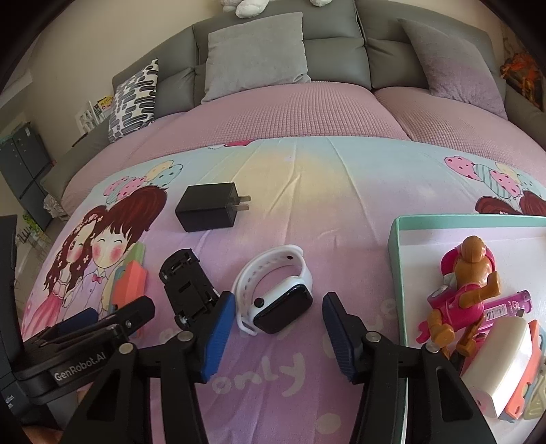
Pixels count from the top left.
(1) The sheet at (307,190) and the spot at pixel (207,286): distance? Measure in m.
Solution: 0.126
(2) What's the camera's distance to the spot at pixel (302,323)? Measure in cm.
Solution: 12.6
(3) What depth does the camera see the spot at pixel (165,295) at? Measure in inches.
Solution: 6.2
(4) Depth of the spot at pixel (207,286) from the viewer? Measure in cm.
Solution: 13.2
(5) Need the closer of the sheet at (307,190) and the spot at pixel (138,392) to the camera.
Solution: spot at pixel (138,392)
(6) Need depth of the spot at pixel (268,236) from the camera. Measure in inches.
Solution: 6.8
